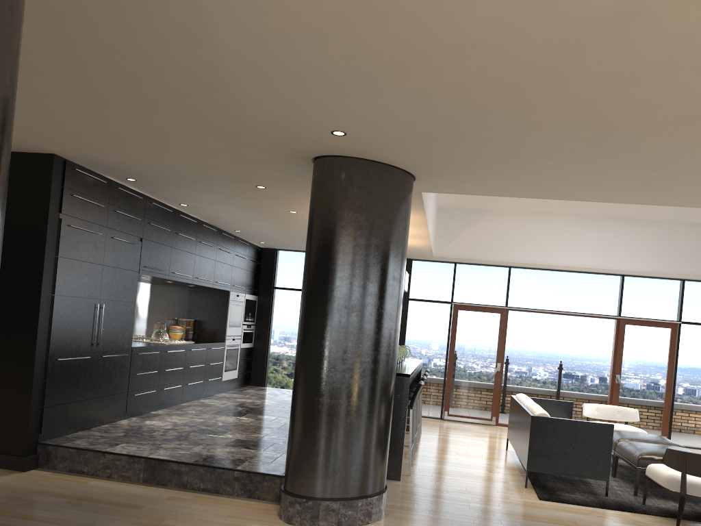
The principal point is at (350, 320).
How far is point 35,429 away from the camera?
525cm

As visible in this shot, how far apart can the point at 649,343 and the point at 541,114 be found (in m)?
7.84

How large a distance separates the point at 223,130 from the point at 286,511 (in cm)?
275

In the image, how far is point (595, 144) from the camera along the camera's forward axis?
12.0 feet

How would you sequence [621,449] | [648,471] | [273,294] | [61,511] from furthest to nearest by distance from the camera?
[273,294]
[621,449]
[648,471]
[61,511]

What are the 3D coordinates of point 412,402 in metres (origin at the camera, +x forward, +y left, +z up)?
(6.32, -0.65, -0.85)

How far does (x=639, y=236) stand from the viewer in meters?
9.47

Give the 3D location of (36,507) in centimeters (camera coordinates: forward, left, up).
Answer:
(432, 224, -134)

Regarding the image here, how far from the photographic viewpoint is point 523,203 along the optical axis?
9.47m

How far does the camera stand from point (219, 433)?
21.2ft

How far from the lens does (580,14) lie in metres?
2.24

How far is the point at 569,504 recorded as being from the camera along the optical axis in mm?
5733

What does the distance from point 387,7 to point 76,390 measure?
189 inches

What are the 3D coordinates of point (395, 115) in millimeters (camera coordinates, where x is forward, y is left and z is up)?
(3479, -258, 1183)

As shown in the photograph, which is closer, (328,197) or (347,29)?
(347,29)

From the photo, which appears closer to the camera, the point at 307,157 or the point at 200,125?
the point at 200,125

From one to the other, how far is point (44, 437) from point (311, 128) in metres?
3.69

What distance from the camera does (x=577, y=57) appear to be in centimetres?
257

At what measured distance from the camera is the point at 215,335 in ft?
31.4

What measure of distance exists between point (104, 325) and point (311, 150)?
311 centimetres

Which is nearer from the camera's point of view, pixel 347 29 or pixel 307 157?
pixel 347 29

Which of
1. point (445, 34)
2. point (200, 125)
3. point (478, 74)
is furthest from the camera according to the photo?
point (200, 125)

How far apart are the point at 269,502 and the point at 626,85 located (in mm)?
3876
